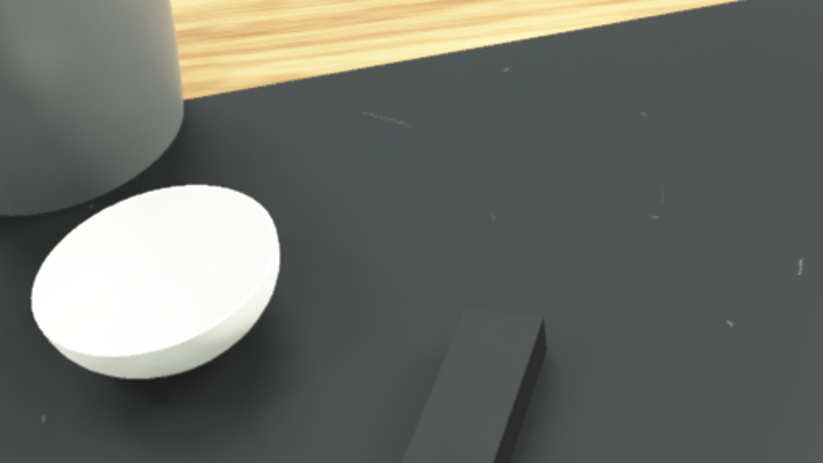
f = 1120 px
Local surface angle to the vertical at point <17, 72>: 5 deg
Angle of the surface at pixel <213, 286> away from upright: 90 deg
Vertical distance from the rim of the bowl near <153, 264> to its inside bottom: 2.6cm
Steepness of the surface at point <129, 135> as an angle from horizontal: 79 deg
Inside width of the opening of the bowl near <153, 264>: 8.4cm
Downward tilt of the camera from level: 39 deg
